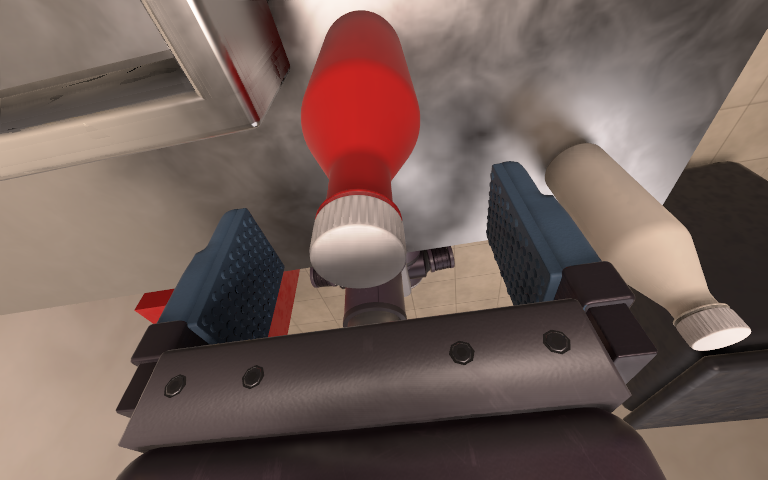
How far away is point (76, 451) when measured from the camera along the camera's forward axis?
3.973 ft

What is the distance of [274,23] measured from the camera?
0.250 meters

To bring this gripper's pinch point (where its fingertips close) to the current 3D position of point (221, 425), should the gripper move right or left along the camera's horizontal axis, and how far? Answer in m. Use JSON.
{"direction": "left", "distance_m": 0.027}

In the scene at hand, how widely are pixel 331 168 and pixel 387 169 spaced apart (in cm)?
2.5

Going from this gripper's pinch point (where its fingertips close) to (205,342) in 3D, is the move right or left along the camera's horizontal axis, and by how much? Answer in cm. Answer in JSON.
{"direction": "left", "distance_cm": 4.9}

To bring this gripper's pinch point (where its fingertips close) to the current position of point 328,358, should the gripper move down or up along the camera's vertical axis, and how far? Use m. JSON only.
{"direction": "down", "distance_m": 0.032}

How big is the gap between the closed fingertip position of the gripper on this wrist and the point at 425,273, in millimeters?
933

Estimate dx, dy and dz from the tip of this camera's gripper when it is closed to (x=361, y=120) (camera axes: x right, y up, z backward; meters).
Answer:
(-0.006, 0.047, -0.010)

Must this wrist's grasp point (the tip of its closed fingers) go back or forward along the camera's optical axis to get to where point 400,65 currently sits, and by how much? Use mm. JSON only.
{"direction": "forward", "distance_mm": 48}

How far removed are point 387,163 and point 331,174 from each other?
2.6cm

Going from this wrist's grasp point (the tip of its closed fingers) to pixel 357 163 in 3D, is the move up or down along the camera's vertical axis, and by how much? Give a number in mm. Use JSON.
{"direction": "up", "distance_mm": 24}

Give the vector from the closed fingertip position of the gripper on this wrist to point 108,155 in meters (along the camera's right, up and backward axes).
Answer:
(-0.179, 0.048, -0.074)

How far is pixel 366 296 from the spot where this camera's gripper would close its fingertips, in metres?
0.639

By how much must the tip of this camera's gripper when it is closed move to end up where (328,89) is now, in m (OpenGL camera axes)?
(-0.023, 0.066, -0.021)

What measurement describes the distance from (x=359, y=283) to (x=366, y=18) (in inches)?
8.26

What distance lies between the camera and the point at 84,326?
1.309 meters

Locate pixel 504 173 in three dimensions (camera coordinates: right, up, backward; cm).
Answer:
(4.2, 2.3, -10.7)

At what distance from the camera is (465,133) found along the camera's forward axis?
13.09 inches

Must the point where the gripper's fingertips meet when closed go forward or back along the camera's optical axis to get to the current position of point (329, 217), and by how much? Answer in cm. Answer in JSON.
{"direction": "back", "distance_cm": 2.9}

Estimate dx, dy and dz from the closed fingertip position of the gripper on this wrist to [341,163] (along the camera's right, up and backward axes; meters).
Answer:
(-0.014, 0.025, 0.001)
